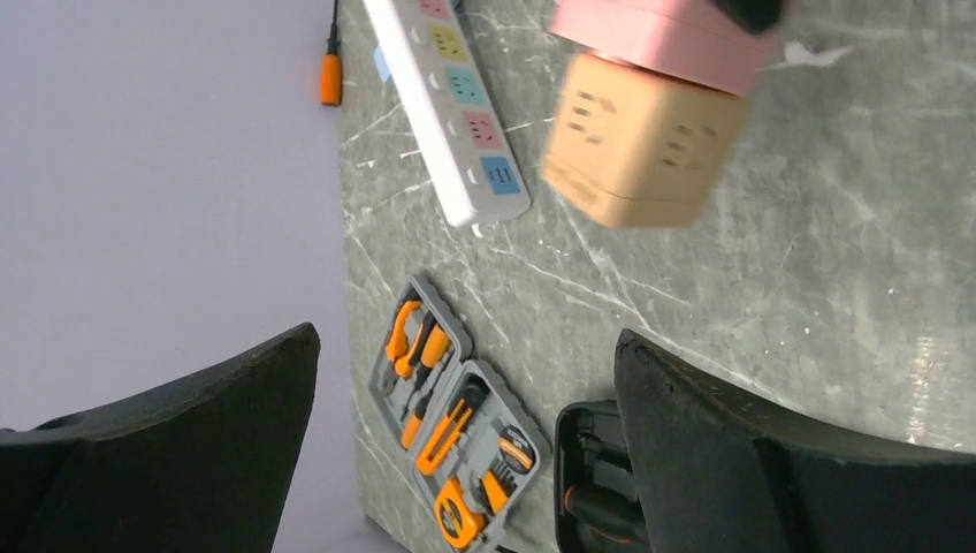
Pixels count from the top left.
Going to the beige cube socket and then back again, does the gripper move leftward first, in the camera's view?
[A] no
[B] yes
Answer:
A
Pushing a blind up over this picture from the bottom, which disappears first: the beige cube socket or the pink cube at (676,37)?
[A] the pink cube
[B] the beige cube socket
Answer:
B
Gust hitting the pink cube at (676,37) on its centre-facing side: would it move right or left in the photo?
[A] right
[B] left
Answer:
A
